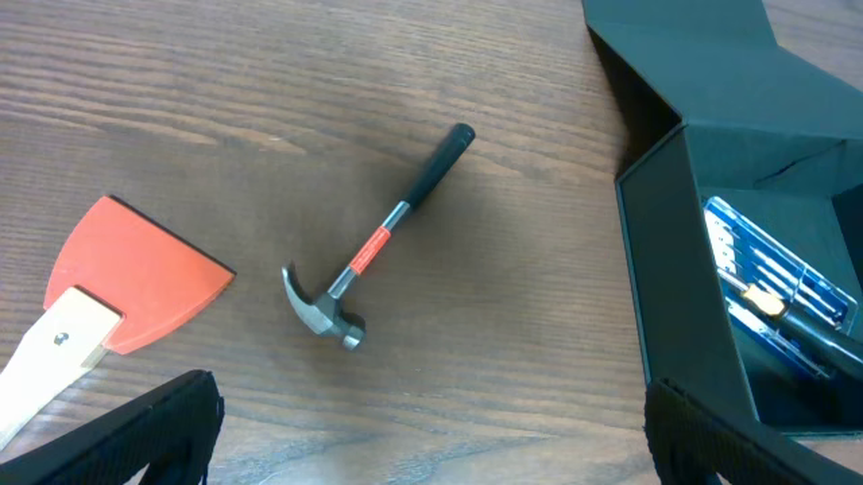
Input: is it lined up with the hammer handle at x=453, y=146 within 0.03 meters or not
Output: yes
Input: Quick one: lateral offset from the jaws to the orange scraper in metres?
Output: left by 0.177
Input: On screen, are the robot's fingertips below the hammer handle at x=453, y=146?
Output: yes
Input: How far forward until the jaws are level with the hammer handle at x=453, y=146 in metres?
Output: 0.251
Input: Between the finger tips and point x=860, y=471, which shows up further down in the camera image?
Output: point x=860, y=471
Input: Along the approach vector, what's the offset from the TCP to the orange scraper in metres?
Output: 0.148
